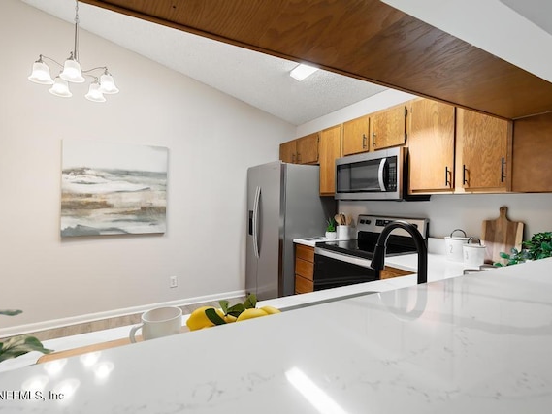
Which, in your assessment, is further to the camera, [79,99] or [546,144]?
[79,99]

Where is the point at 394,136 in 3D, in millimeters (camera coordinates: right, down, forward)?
(1021, -614, 2471)

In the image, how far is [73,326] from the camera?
2864 mm

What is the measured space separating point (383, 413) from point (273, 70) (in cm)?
303

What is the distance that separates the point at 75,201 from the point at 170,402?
10.7 ft

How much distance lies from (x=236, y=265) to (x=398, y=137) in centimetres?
250

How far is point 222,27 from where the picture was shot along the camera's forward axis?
78 cm

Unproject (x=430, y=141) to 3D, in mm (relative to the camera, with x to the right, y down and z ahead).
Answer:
(1176, -505, 2191)

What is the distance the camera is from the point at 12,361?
2.36ft

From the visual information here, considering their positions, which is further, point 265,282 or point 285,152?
point 285,152

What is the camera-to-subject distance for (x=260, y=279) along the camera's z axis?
3.39 m

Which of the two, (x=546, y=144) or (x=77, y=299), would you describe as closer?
(x=546, y=144)

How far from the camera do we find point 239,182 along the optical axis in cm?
380

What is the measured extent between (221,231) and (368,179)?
197cm

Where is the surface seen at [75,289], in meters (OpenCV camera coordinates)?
(-2.12, 0.87, 2.90)

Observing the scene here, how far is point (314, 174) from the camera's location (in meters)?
3.30

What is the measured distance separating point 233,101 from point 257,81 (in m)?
0.65

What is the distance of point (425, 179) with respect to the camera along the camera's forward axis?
88.0 inches

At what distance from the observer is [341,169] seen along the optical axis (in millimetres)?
2972

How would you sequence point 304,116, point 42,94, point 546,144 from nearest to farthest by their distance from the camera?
point 546,144 < point 42,94 < point 304,116

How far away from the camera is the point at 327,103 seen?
3.29m

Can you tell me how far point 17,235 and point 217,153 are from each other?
224 cm

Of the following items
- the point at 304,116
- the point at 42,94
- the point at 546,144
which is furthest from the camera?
the point at 304,116
